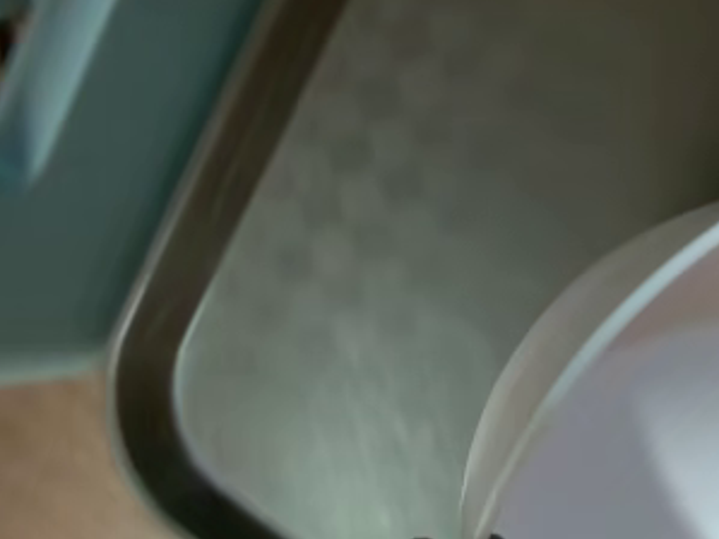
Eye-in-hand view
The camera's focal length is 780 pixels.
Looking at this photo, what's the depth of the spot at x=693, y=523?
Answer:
13.2 cm
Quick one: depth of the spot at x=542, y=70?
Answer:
20.4 cm
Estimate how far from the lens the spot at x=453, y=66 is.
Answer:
21.2 cm
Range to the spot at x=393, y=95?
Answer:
21.8 cm
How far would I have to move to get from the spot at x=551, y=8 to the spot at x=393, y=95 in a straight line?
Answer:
4.8 cm
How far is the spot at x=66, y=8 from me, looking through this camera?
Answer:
18.1 cm
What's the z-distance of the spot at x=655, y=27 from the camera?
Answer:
19.3 cm
